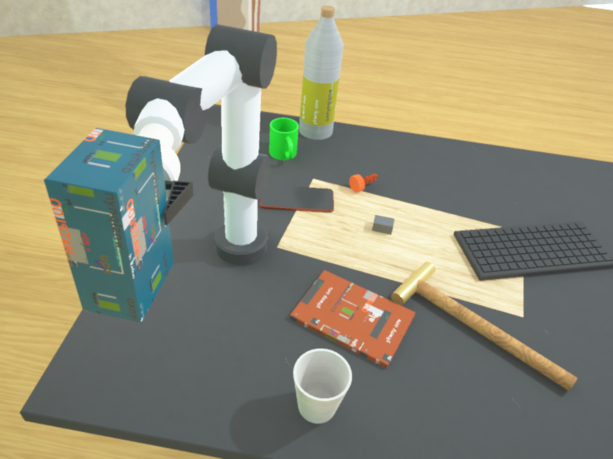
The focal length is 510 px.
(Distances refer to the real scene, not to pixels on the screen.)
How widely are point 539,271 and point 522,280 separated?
37 mm

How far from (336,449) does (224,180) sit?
44.8 cm

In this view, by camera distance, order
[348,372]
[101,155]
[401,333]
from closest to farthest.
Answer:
[101,155] → [348,372] → [401,333]

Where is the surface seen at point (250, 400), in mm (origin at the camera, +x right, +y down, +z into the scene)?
(-84, 256, 761)

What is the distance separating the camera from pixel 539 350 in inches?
34.10

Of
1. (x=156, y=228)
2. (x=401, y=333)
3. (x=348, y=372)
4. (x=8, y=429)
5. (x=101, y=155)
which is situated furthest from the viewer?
(x=8, y=429)

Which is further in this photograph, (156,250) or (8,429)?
(8,429)

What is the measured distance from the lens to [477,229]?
41.81 inches

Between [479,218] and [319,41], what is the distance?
52.6 cm

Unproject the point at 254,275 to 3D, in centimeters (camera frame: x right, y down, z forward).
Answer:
(-9.6, 8.5, 94.4)

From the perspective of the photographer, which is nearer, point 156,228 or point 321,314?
point 156,228

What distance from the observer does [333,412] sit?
731mm

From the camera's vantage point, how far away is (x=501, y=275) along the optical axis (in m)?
0.973

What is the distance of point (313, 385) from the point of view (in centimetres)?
77.4

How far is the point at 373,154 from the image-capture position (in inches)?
49.70

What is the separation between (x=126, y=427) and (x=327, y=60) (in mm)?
847

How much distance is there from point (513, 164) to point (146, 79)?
3.102ft

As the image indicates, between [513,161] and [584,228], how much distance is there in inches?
10.59

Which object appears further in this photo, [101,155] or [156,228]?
[156,228]

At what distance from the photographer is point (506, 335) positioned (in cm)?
85.3

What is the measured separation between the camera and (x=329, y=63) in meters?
1.156

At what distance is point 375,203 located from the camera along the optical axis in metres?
1.124

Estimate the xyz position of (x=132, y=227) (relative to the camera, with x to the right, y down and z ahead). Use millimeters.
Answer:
(-159, -2, 466)
